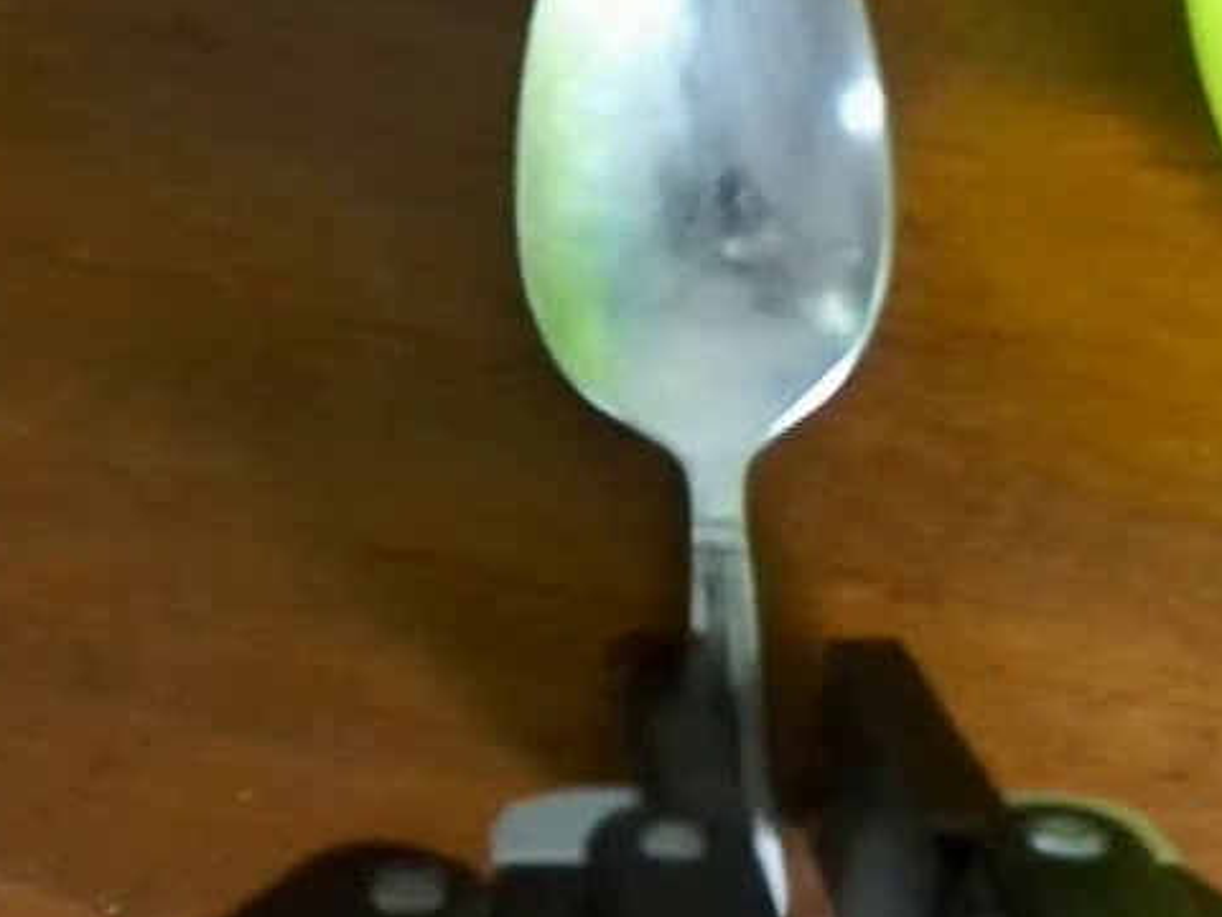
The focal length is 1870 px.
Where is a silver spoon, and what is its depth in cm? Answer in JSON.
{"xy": [703, 113], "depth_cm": 16.4}
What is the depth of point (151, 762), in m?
0.176
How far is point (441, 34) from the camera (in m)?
0.177
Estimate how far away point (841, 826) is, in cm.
15.9
